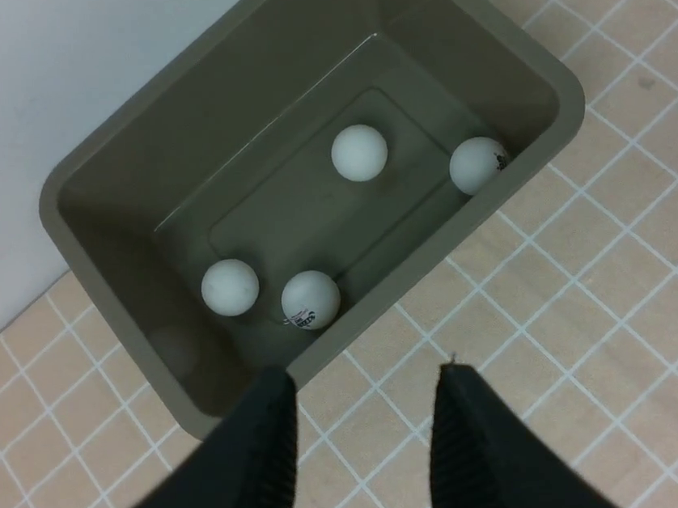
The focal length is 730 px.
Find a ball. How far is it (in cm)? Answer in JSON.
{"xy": [361, 147], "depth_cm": 50.9}
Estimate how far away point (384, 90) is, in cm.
55.8
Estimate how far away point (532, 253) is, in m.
0.496
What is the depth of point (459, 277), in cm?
50.2
